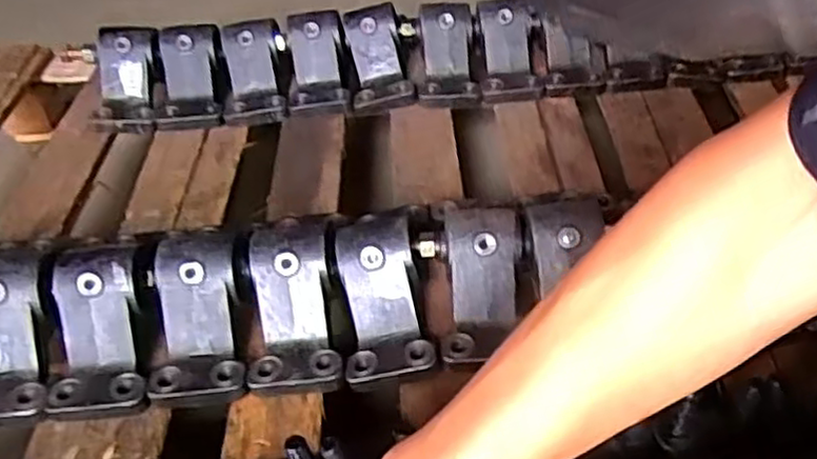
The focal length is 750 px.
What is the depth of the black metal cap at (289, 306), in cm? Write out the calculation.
Edges: (288, 220), (296, 390)
Actual span ≈ 15.2 cm
Span in pixels = √((296 − 288)² + (390 − 220)²) = 170 px
Depth = focal length × actual span / span in pixels = 750 × 15.2 / 170 = 67.1 cm
